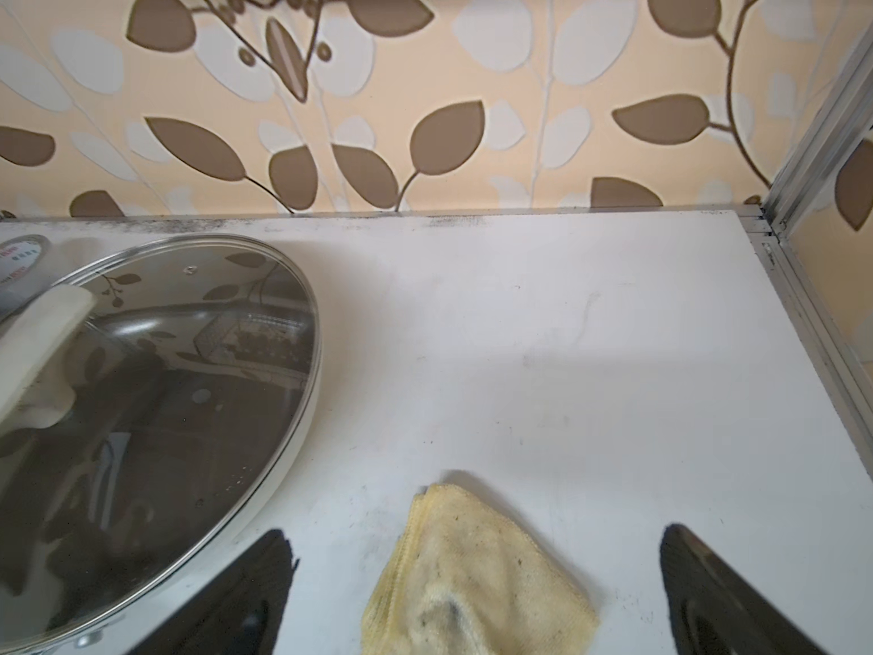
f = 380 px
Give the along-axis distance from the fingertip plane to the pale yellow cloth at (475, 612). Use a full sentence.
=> The pale yellow cloth lies ahead of the gripper tips, along the gripper axis, by 8.6 cm.
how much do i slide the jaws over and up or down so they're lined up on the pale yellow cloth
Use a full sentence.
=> Centering the claw on the pale yellow cloth means moving it 0.6 cm to the right and 17.6 cm down.
